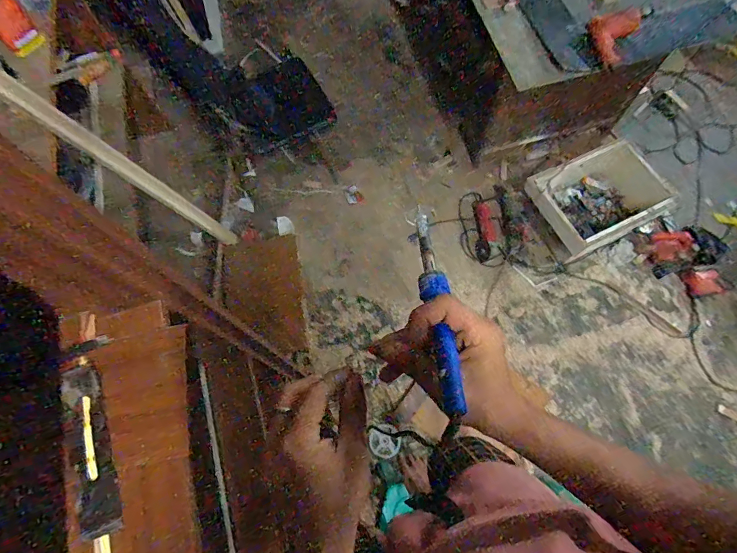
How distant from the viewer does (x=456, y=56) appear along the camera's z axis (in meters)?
1.814

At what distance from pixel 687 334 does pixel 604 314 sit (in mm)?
304

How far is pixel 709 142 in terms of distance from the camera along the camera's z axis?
1768 millimetres

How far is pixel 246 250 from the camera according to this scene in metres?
1.848

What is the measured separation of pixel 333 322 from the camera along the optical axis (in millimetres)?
1724

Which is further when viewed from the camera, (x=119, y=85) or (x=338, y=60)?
(x=338, y=60)

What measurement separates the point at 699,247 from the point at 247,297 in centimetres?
195.1

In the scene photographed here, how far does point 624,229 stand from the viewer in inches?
66.37

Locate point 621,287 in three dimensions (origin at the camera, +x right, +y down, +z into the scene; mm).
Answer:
(1043, 46, 1681)

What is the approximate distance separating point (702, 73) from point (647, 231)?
31.02 inches

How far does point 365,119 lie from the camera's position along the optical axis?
1.931m

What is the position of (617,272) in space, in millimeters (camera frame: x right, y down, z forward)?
(1031, -18, 1690)

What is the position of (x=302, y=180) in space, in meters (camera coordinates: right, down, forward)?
(-0.314, -0.457, 1.951)

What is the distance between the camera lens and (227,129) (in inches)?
73.84

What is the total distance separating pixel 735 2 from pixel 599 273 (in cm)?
95.1

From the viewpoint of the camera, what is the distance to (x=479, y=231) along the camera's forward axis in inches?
71.77

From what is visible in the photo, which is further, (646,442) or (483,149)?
(483,149)

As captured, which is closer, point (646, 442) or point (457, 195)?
point (646, 442)

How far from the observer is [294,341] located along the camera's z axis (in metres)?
1.707

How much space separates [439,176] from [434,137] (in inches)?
7.33

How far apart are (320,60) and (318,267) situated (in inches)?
36.32
